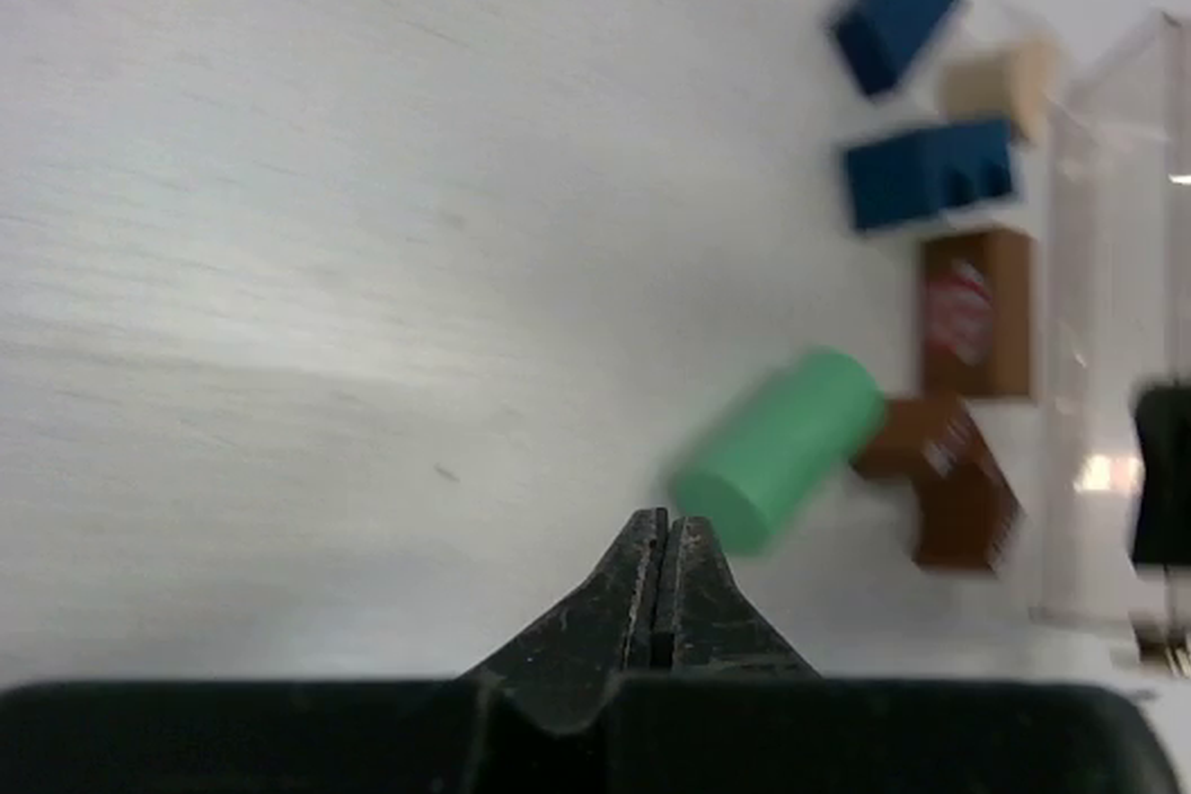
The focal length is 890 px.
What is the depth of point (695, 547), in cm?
12.4
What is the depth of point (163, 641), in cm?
16.6
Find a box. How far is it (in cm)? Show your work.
Position in the image: (975, 285)
Edges: (976, 233), (976, 395)
Size in pixels = 395 - 233 = 162 px
Actual size: about 6.0 cm
Depth = focal length * actual size / size in pixels = 890 * 6.0 / 162 = 33.0 cm
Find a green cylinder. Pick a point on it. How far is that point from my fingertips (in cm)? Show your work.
Where the fingertips would meet: pixel (673, 535), depth: about 14.9 cm
Green cylinder: pixel (804, 425), depth: about 26.4 cm
Forward = object depth - fingertip depth = 26.4 - 14.9 = 11.5 cm
Right of the fingertips: about 3.5 cm
Down from the fingertips: about -2.0 cm
Distance = sqrt(forward^2 + right^2 + down^2) = sqrt(11.5^2 + 3.5^2 + (-2.0)^2) = 12.2 cm
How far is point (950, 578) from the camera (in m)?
0.357
